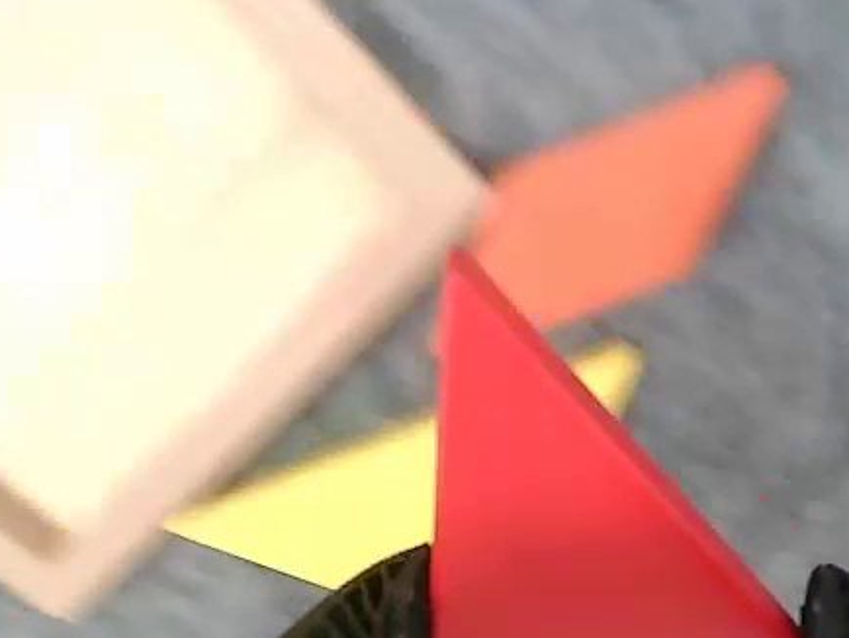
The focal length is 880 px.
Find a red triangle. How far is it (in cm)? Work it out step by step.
Pixel: (603, 629)
Edge pixels: (434, 570), (758, 582)
Apparent size = sqrt((758 - 434)**2 + (582 - 570)**2) = 324 px
Physical size ~ 4.2 cm
Depth = focal length * physical size / apparent size = 880 * 4.2 / 324 = 11.4 cm
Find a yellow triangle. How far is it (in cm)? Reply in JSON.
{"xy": [355, 505], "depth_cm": 17.9}
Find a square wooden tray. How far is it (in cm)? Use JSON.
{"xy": [180, 194], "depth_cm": 15.7}
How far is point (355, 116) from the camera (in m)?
0.148
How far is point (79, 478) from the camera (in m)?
0.173
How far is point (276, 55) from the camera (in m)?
0.145
